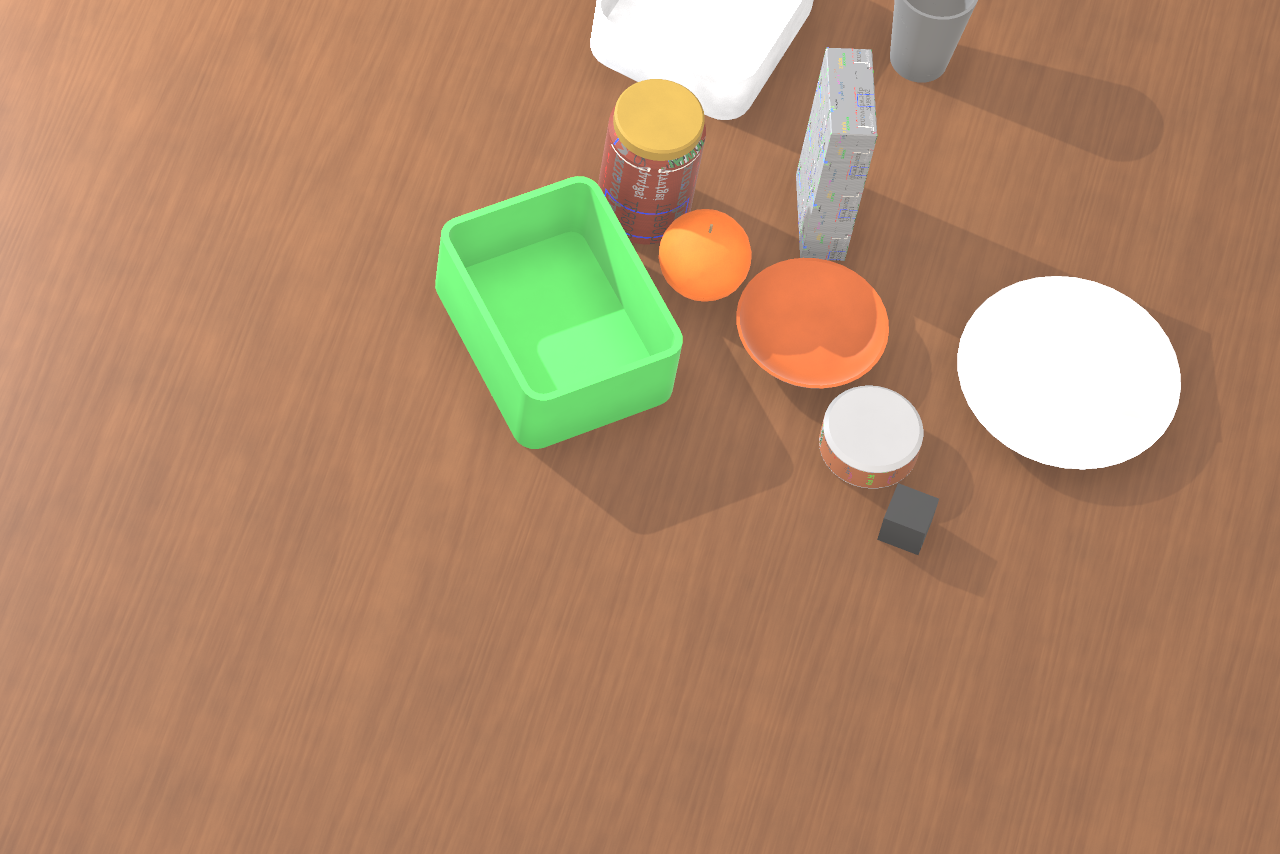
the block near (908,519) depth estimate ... 3.67 m
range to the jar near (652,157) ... 3.72 m
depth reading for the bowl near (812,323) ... 3.80 m
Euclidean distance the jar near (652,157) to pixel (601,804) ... 0.56 m
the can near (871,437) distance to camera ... 3.71 m
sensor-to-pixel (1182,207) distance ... 3.91 m
